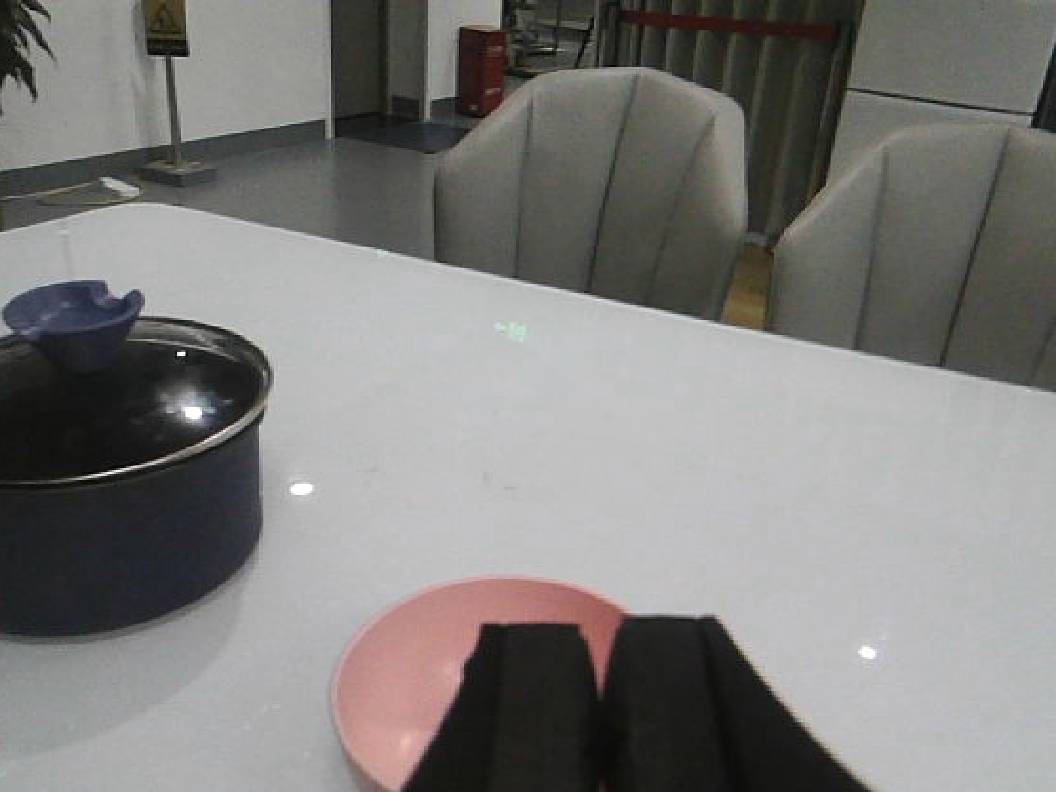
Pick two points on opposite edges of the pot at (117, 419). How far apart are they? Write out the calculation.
Real size ≈ 16.4 cm
Edge pixels: (123, 297), (123, 625)
Apparent size = 625 - 297 = 328 px
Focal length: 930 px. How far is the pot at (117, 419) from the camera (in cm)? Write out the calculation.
Distance = focal length * real size / apparent size = 930 * 16.4 / 328 = 46.5 cm
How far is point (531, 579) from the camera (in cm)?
43.4
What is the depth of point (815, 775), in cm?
8.1
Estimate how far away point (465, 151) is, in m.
1.402
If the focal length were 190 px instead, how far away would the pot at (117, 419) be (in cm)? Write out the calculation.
Distance = focal length * real size / apparent size = 190 * 16.4 / 328 = 9.5 cm
